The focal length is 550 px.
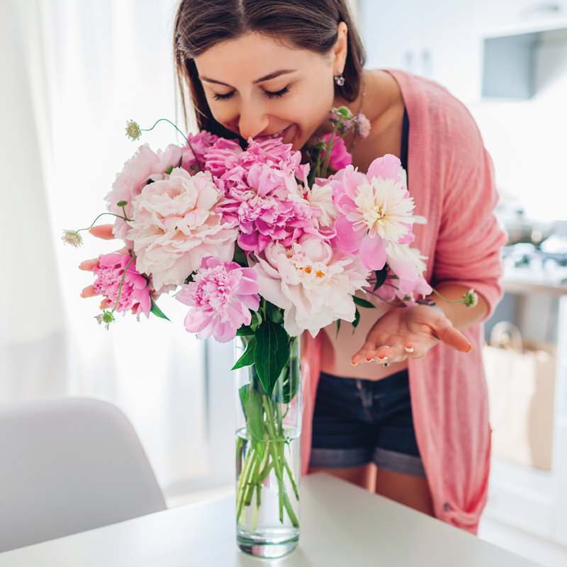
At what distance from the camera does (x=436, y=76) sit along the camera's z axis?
254 centimetres

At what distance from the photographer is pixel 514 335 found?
7.58 feet

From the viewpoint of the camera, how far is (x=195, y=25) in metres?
0.72

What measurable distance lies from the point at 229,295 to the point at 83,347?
1.56 meters

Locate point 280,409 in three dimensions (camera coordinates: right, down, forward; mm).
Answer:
(-4, 156, 685)

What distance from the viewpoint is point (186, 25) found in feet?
2.43

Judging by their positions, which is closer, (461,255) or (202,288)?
(202,288)

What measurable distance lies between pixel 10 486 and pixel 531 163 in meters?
2.47

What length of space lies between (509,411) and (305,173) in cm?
193

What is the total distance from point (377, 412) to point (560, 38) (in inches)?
81.2

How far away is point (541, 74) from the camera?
7.91ft

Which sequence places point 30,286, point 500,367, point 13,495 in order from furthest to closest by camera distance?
1. point 500,367
2. point 30,286
3. point 13,495

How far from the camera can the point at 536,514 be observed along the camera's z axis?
2.16m

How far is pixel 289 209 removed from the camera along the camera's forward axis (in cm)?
59

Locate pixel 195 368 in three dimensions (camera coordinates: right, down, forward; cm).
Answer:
(-35, 34, 221)

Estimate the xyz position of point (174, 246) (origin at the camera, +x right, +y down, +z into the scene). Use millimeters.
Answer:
(-112, -38, 568)

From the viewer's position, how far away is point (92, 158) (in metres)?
1.85

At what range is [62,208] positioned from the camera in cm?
179

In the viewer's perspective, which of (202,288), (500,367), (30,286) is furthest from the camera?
(500,367)

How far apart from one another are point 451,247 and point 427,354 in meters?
0.19

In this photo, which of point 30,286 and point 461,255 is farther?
point 30,286

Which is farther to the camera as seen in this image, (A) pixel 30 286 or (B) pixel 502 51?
(B) pixel 502 51

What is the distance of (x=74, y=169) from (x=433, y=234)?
1312 mm
